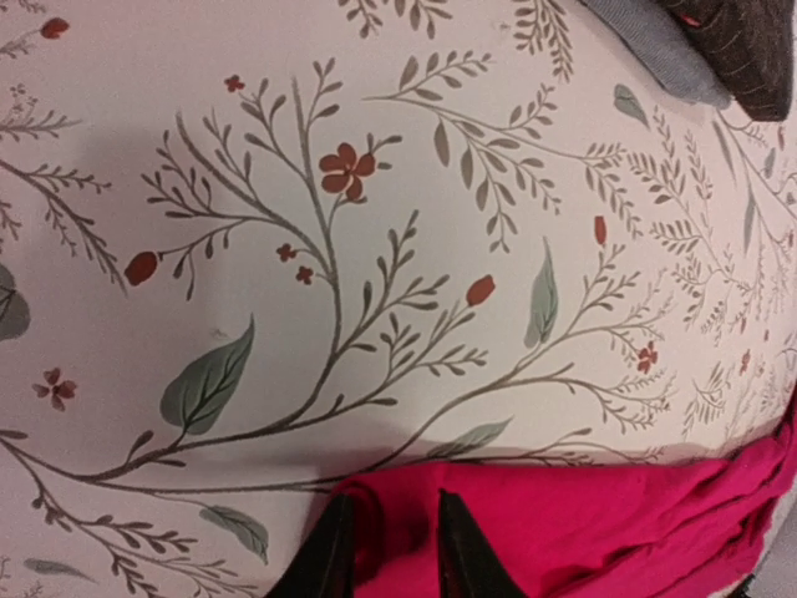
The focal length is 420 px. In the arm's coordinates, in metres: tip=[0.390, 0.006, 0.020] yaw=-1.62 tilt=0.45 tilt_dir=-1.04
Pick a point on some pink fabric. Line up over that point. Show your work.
Pink fabric: at (645, 530)
Going straight down, the gripper lands at: (372, 471)
Offset right in the picture ~ 0.145 m
Offset up in the picture ~ -0.089 m
Picture right, in the arm's axes = (cos(yaw), sin(yaw)) = (cos(-1.62), sin(-1.62)) = (-0.049, -0.999)
Picture up, in the arm's axes = (-sin(yaw), cos(yaw)) = (0.999, -0.049)
Move = offset right * picture right + offset up * picture up = 0.145 * (-0.049, -0.999) + (-0.089) * (0.999, -0.049) = (-0.096, -0.140) m
New position = tip + move = (0.390, 0.006) + (-0.096, -0.140) = (0.294, -0.134) m
Length of the move = sqrt((-0.096)**2 + (-0.140)**2) = 0.170 m
Lined up before moving (within 0.02 m)? 0.170 >= 0.02, so no
